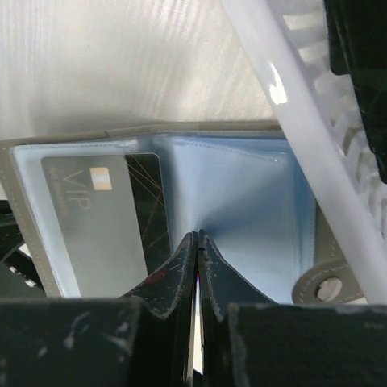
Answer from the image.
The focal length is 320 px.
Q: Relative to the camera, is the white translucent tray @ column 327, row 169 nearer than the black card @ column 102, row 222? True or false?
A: True
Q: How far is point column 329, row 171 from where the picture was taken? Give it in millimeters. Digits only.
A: 72
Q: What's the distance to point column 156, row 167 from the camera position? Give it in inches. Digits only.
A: 5.3
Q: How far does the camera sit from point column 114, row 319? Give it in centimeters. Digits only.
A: 3.3
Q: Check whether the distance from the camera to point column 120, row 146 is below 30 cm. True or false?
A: True
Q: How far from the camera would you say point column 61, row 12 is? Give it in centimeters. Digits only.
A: 13.9
